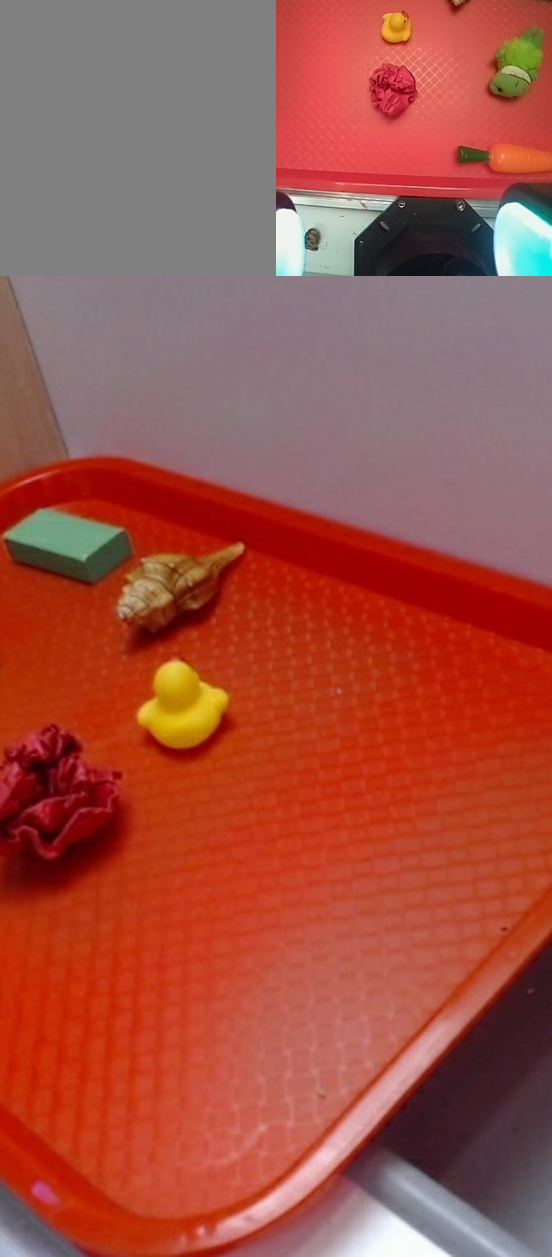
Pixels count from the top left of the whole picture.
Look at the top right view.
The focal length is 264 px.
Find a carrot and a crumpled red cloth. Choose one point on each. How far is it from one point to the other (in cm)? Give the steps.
Carrot: pixel (521, 157), depth ≈ 25.6 cm
Crumpled red cloth: pixel (392, 89), depth ≈ 25.5 cm
Gap across the image ≈ 14.4 cm
Depth gap = 25.6 - 25.5 = 0.1 cm
Total distance = √(gap across the image² + depth gap²) = √(14.4² + 0.1²) = 14.4 cm
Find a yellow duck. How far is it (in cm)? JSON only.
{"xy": [395, 27], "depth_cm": 27.0}
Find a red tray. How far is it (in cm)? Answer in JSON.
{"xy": [308, 149], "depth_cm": 28.1}
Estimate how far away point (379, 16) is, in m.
0.29
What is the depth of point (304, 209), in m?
0.28
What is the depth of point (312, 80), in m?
0.29
